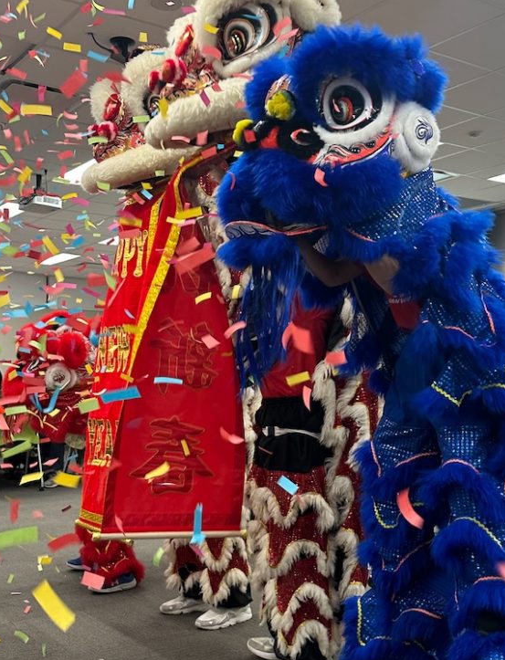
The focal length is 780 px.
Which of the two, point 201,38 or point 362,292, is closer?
point 362,292

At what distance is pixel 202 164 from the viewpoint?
7.33 ft

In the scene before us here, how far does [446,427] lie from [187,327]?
1106mm

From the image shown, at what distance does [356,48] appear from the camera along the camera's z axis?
1318 mm

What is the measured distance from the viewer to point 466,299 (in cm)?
131

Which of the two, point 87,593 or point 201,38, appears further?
point 87,593

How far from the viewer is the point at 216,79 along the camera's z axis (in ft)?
7.26

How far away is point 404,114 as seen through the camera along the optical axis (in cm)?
135

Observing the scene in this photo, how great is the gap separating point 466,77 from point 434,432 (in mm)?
4668

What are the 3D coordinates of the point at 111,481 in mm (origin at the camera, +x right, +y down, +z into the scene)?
(-401, 433, 2223)

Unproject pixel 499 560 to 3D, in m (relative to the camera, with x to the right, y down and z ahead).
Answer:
(0.41, 0.38, 1.27)

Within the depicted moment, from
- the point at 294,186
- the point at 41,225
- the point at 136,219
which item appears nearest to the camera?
the point at 294,186

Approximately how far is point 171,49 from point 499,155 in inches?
221

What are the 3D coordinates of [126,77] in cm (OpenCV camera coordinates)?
(-43, -85, 268)

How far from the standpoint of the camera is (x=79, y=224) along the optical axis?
32.4 feet

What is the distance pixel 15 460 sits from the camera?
7.00m

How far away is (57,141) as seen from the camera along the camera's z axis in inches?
260

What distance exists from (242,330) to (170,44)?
1.03m

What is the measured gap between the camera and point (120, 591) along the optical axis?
10.3ft

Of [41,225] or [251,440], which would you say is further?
[41,225]

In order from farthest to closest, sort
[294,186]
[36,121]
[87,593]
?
[36,121] > [87,593] > [294,186]

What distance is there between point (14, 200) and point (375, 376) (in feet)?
25.3

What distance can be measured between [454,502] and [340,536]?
2.47 ft
